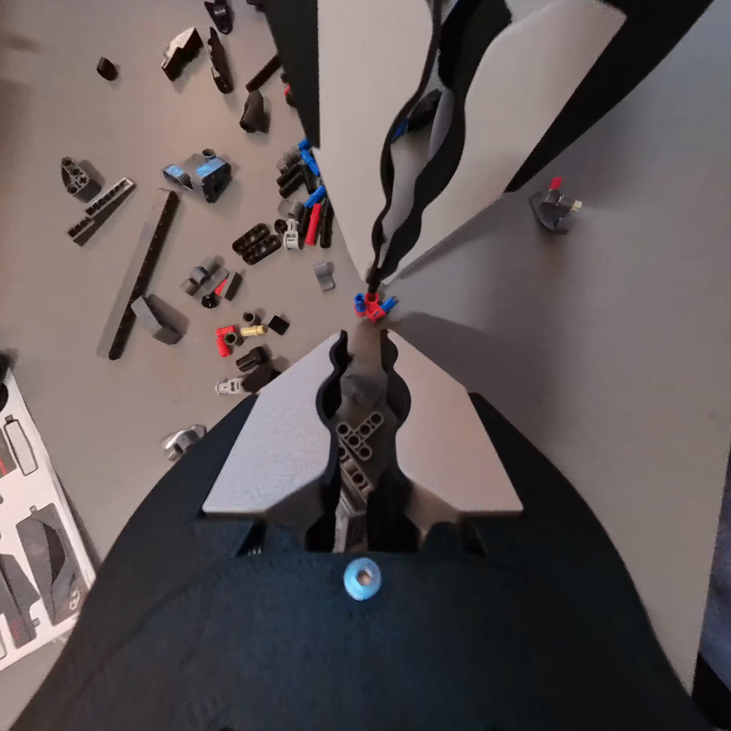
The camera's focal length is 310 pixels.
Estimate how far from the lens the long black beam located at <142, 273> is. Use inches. 7.0 inches.
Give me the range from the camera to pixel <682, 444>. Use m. 0.157 metres.
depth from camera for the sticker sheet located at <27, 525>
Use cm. 16.5 centimetres.
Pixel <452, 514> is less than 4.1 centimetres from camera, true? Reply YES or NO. NO.
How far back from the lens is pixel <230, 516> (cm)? 6.3 centimetres.
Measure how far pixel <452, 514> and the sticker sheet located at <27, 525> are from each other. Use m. 0.231 metres.
